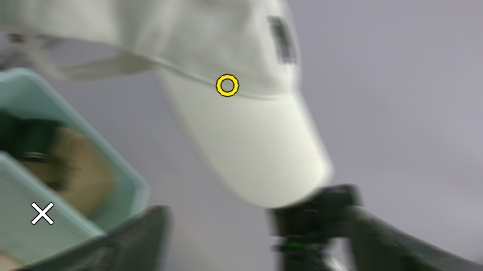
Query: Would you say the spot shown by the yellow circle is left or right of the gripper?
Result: Left.
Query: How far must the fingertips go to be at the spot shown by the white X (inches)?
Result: Around 15.3 inches.
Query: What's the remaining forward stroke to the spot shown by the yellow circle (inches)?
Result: Around 3.8 inches.
